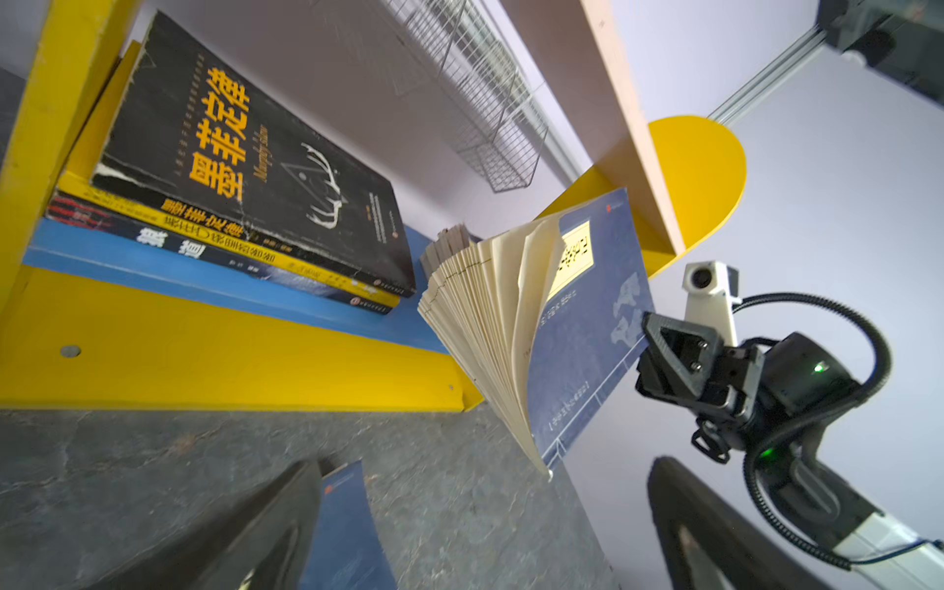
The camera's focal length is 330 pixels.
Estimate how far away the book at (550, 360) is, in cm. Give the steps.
Real size: about 12.8 cm
Edges: (517, 228), (572, 444)
Apparent size = sqrt((572 - 517)^2 + (444 - 228)^2) = 223 px
Distance from the camera = focal length * real size / apparent size = 330 * 12.8 / 223 = 18.9 cm
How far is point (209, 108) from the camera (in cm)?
22.0
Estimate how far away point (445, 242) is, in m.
0.421
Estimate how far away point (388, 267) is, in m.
0.298
